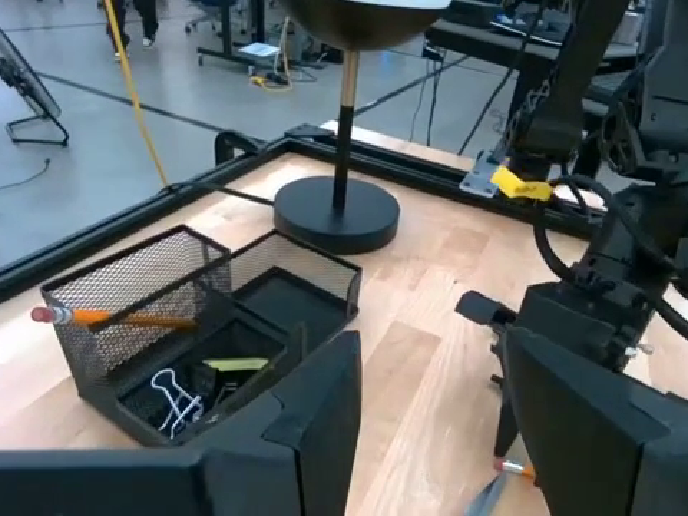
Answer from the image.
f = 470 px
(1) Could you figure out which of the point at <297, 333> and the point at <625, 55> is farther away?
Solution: point at <625, 55>
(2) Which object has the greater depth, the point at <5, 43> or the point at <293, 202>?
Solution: point at <5, 43>
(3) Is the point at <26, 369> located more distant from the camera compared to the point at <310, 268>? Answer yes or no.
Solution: No
